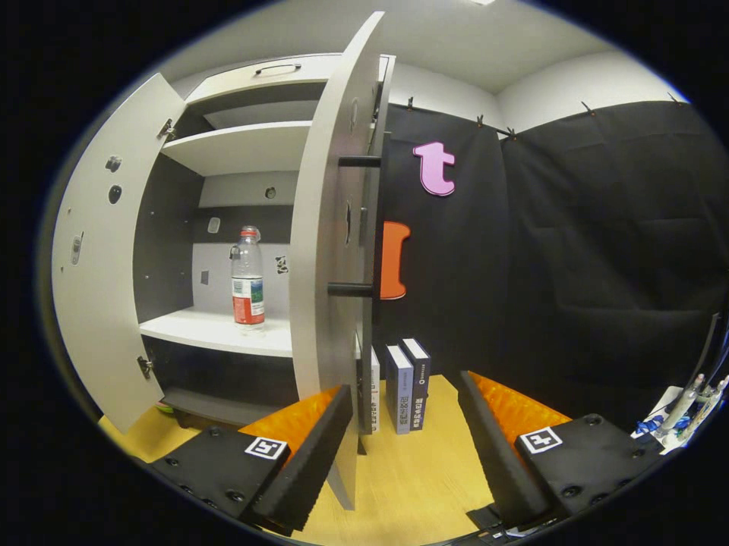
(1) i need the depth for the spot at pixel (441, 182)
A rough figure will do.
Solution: 90 centimetres
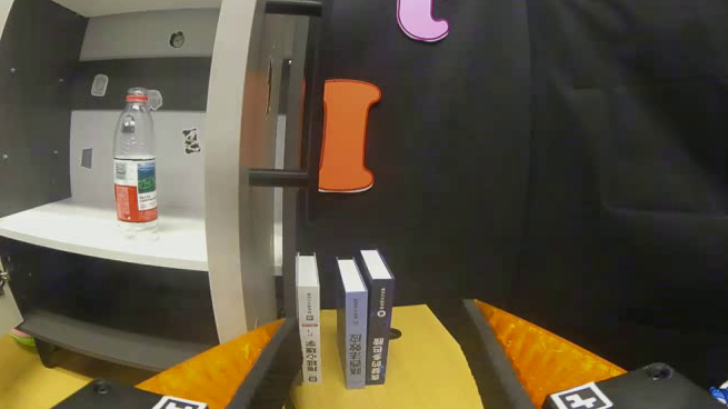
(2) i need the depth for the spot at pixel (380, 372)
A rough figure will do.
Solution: 61 centimetres
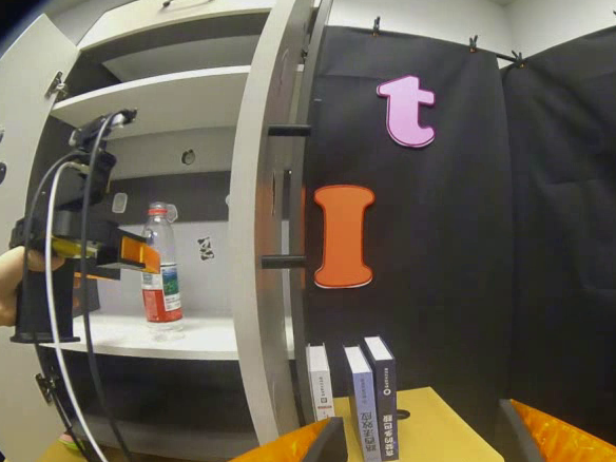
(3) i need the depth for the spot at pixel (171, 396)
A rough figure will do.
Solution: 66 centimetres
